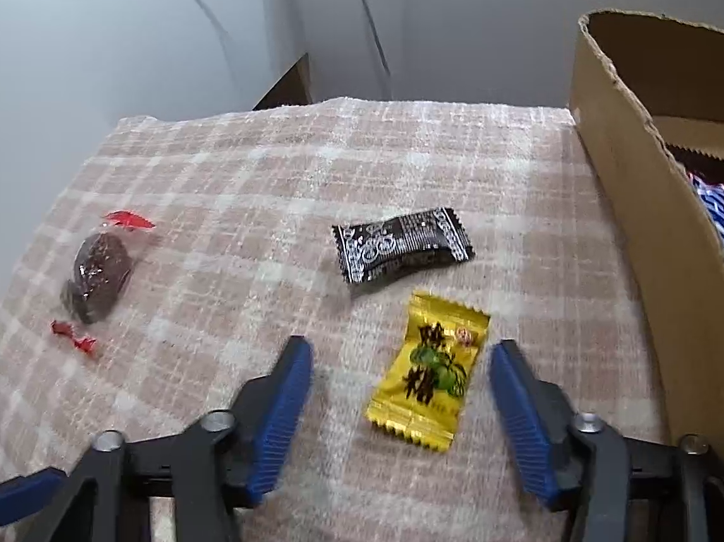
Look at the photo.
(1) With the gripper fingers opening to 2 inches, is the yellow candy packet at (417, 400) narrow enough to fit between them?
Solution: yes
(2) Horizontally in the photo, is the path from the black candy packet at (396, 246) to the cardboard box at (652, 81) to the right or to the left?
Solution: right
(3) is the yellow candy packet at (417, 400) left or right of the cardboard box at (652, 81) in this picture?
Solution: left
(4) Measured from the black candy packet at (396, 246), is the cardboard box at (652, 81) up or down in the camera frame?
Solution: up
(5) Against the cardboard box at (652, 81) as a reference, what is the depth of the yellow candy packet at (417, 400) relative to the camera? Answer farther or closer.
Solution: closer
(6) To get the cardboard box at (652, 81) to the yellow candy packet at (417, 400), which way does it have to go in the frame: down or up?
Solution: down
